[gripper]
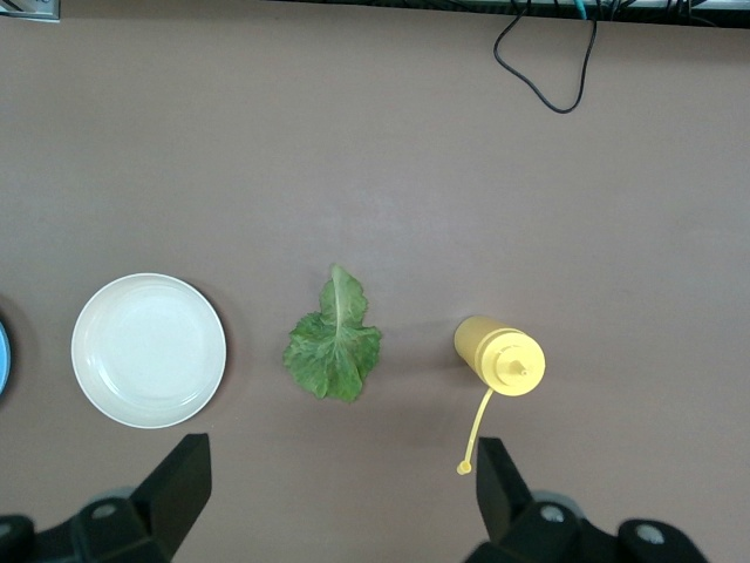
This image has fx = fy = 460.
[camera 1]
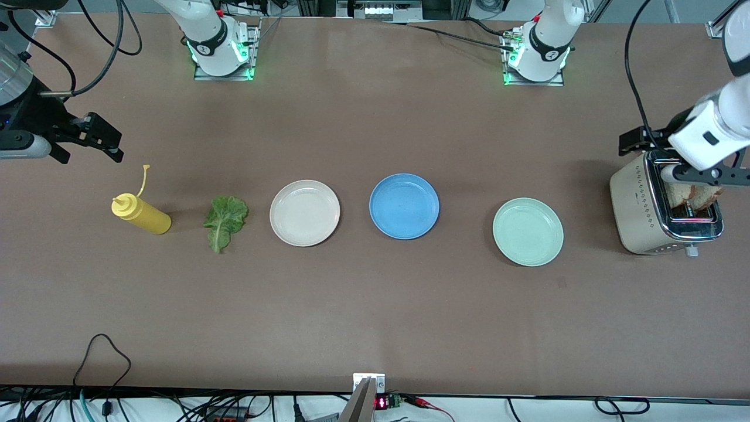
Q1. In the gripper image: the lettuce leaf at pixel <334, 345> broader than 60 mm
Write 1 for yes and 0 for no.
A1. 1

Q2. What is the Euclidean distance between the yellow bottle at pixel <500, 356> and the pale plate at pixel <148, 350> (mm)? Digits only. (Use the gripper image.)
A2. 450

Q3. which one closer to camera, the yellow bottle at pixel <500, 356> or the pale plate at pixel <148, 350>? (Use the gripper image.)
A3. yellow bottle

